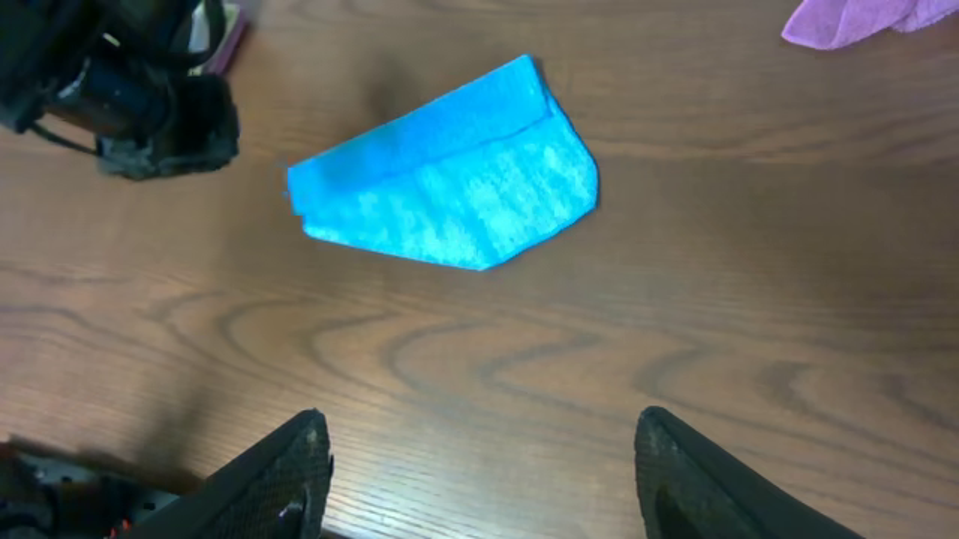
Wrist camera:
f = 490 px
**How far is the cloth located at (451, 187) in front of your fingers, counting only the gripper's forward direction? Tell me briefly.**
About 42.6 cm.

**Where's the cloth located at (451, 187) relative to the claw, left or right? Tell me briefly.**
Easy: left.

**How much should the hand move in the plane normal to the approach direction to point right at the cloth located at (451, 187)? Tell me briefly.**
You'd move 2.7 cm left and 6.5 cm down.

